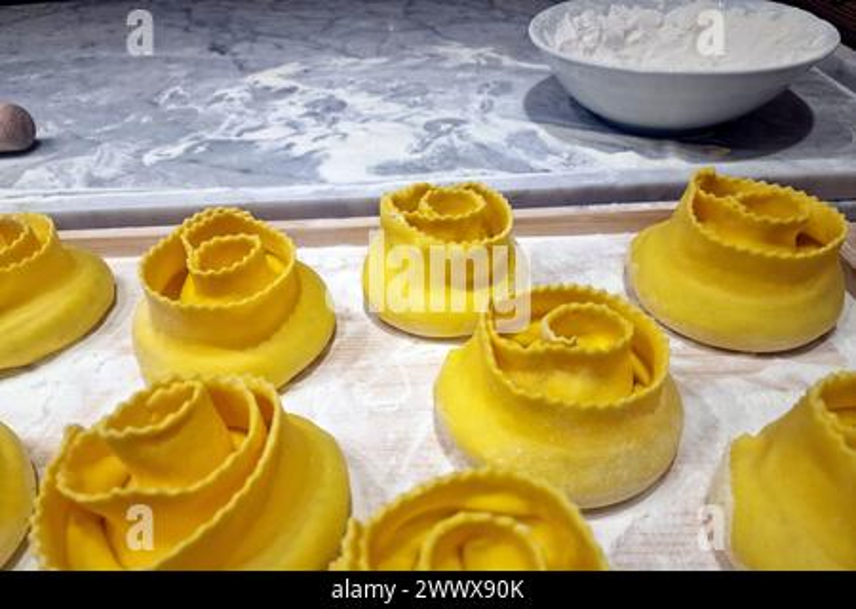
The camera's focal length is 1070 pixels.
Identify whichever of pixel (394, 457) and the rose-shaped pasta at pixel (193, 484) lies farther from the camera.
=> Pixel (394, 457).
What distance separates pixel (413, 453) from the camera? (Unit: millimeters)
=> Approximately 330 millimeters.
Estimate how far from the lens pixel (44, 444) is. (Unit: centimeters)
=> Approximately 33.4 centimeters.
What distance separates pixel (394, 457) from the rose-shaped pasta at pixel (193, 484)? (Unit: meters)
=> Approximately 0.073 meters.
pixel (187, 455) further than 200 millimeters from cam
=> Yes.
